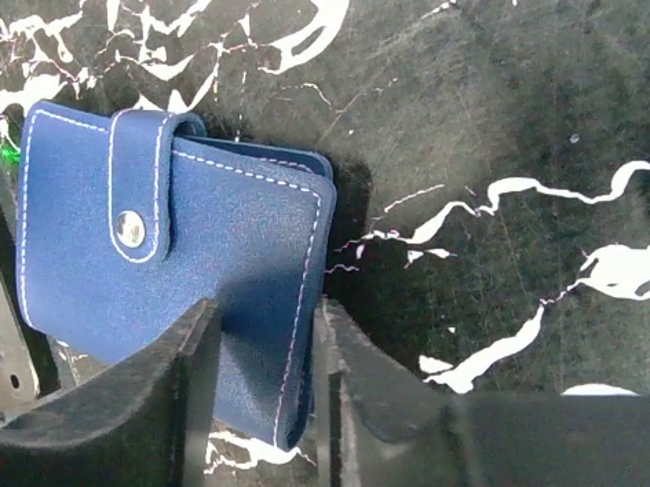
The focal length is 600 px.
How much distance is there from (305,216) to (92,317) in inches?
3.14

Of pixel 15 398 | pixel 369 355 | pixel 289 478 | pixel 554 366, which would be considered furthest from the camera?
pixel 15 398

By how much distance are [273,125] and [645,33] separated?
8.3cm

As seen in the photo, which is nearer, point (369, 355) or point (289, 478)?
point (369, 355)

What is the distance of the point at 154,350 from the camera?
10.3cm

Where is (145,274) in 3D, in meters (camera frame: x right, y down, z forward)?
(-0.048, 0.008, 0.158)

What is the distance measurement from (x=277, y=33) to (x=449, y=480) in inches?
5.17

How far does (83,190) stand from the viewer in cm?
16.3

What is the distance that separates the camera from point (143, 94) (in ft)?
0.568

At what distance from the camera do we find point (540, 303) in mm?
128

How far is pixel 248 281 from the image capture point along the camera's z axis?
0.143 meters

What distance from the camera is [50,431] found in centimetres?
6.4

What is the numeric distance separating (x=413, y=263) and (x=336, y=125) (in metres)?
0.038

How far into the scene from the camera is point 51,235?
0.174 meters

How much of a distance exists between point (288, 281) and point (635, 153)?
0.246 feet

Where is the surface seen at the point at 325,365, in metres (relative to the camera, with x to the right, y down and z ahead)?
(0.000, 0.021, 0.103)

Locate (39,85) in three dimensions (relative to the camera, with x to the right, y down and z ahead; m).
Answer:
(-0.097, -0.053, 0.196)

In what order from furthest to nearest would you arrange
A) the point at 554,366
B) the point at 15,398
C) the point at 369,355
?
the point at 15,398 → the point at 554,366 → the point at 369,355

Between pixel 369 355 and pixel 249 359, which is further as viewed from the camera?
pixel 249 359

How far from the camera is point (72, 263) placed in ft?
0.562

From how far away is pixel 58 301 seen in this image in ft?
0.583

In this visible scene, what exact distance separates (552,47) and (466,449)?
0.344 feet

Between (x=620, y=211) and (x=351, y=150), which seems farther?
(x=351, y=150)
